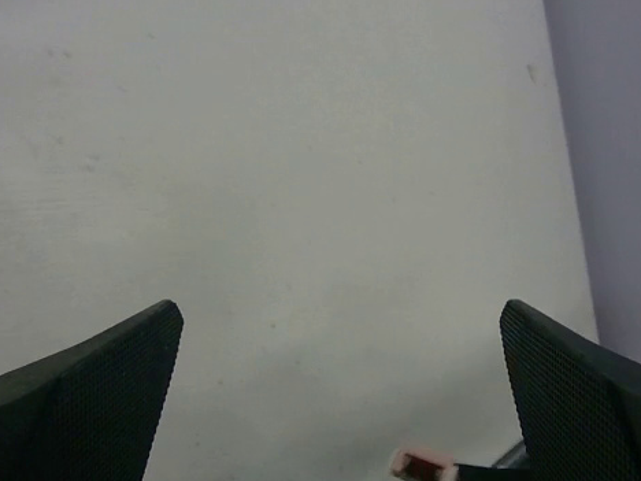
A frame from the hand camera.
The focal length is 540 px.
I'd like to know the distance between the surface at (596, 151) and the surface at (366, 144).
526 millimeters
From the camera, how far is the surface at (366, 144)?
442 millimeters
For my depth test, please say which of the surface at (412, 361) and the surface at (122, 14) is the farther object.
the surface at (412, 361)
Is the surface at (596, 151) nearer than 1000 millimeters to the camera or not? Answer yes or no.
yes
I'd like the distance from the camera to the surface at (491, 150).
603 millimeters
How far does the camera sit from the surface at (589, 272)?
813 millimeters
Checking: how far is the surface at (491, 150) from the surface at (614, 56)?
341 millimeters
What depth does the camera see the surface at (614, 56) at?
766 millimeters
